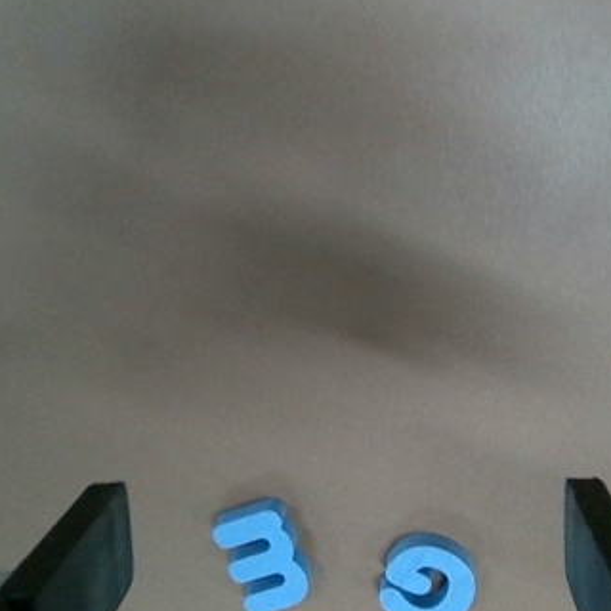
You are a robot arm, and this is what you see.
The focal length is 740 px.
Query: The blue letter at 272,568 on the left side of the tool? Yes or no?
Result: Yes
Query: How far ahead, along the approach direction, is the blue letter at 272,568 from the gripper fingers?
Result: 0.074 meters
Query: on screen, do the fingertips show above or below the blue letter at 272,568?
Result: Above
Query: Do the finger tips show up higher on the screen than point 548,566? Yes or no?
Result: Yes
